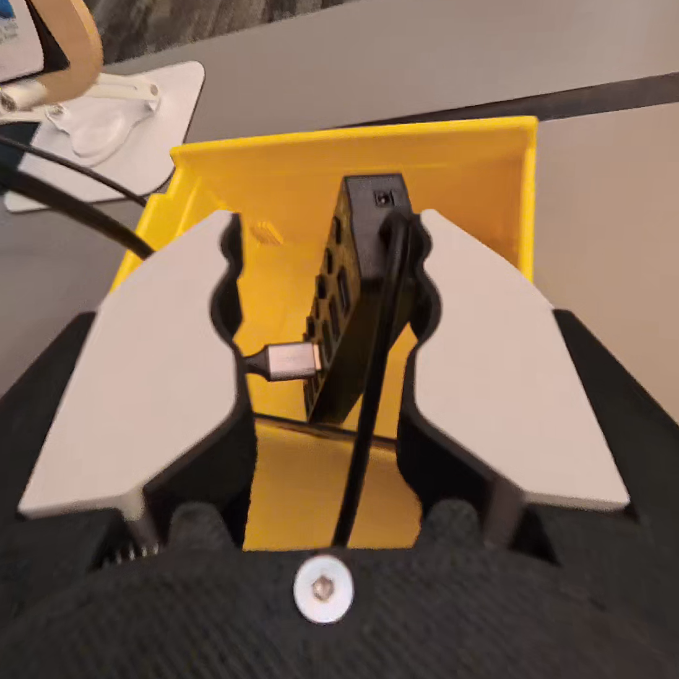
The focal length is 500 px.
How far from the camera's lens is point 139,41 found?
188.4 centimetres

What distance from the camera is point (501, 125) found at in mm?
212

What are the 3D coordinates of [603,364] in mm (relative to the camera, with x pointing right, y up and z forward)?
(43, -3, 84)

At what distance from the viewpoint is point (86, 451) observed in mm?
72

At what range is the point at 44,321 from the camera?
0.433m

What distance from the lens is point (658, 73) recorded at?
0.298 m

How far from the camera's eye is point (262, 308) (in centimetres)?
35.1

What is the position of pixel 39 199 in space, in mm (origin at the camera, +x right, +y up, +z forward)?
(-75, 36, 118)

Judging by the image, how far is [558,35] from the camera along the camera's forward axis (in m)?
0.333

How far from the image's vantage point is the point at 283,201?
1.022 feet

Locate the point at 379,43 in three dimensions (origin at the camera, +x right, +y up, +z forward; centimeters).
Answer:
(3.5, 26.2, 39.5)

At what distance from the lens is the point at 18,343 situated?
0.436m

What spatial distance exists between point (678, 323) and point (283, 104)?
13.27 inches
